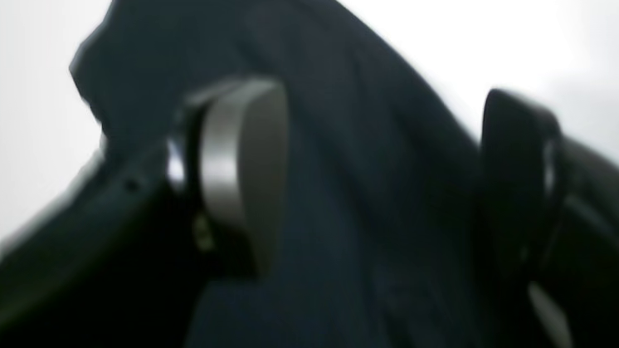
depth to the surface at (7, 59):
0.526 metres
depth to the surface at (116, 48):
0.396 metres
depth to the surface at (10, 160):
0.518 metres
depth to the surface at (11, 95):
0.521 metres
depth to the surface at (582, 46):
0.197 metres
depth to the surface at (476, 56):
0.228 metres
